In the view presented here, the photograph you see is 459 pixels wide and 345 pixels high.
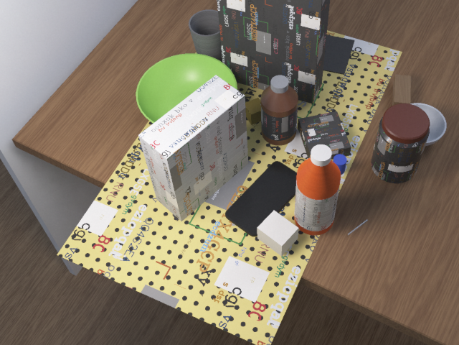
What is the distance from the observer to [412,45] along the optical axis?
128.8cm

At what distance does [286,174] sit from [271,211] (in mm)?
81

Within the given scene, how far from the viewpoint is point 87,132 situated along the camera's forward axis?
1208 millimetres

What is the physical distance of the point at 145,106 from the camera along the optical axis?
1191 millimetres

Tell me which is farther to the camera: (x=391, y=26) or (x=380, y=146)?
(x=391, y=26)

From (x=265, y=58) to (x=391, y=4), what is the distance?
37.3 centimetres

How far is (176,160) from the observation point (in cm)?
95.4

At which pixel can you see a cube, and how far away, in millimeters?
[253, 111], 1173 millimeters

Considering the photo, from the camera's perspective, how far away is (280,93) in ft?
3.511

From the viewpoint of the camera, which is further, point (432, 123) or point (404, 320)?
point (432, 123)

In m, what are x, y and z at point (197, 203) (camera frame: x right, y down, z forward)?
(-0.055, 0.054, 1.090)

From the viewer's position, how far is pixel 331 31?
4.342 feet

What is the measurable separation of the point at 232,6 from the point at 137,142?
305mm

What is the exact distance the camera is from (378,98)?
1215 mm

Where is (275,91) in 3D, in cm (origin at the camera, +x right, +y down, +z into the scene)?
(7.8, -13.6, 107.0)

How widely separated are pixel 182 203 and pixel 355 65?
475 millimetres

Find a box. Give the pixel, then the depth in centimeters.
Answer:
(324, 134), 114.1 centimeters

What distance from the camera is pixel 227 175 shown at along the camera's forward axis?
1.112m

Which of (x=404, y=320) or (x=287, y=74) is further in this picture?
(x=287, y=74)
